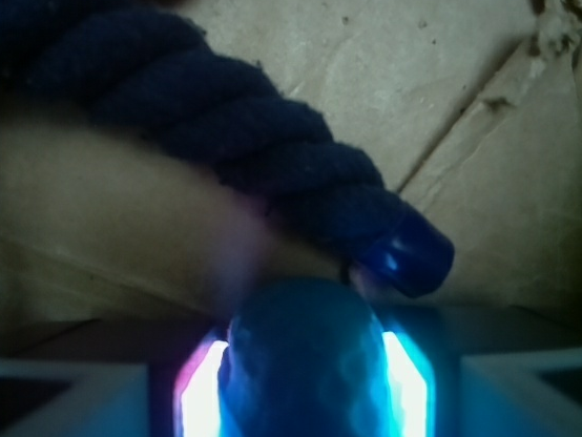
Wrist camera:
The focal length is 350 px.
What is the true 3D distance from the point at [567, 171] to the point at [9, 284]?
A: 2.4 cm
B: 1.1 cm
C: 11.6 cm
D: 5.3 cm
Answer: C: 11.6 cm
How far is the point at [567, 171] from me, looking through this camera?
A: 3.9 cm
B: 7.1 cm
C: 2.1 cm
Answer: B: 7.1 cm
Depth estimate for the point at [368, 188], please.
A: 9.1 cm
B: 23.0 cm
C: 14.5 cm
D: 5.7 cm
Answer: D: 5.7 cm
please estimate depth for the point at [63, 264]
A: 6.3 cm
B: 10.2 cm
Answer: A: 6.3 cm
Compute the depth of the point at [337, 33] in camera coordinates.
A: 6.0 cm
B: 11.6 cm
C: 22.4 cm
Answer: A: 6.0 cm
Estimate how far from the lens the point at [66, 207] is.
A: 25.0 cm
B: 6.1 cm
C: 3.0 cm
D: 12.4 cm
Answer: B: 6.1 cm
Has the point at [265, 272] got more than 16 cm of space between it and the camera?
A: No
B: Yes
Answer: A: No
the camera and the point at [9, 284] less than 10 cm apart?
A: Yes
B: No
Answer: A: Yes
